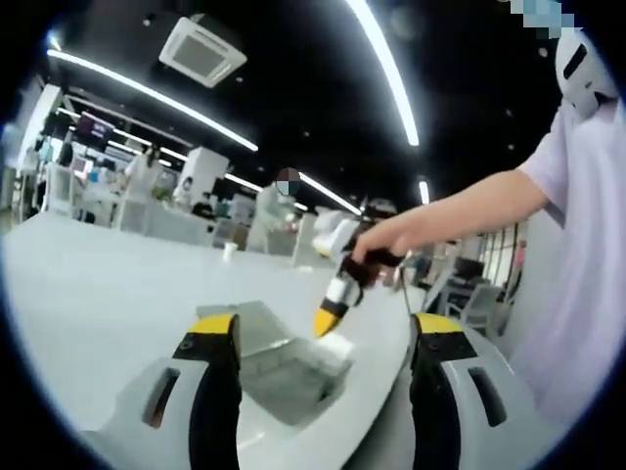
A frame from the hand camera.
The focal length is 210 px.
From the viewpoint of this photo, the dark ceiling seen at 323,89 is 7.4 feet away.
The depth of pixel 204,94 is 8.0 feet.
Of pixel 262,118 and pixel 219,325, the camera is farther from pixel 262,118.
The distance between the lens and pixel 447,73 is 4.7 feet.
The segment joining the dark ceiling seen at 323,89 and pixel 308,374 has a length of 9.2 feet.
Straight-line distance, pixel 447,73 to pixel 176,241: 9.2 feet.
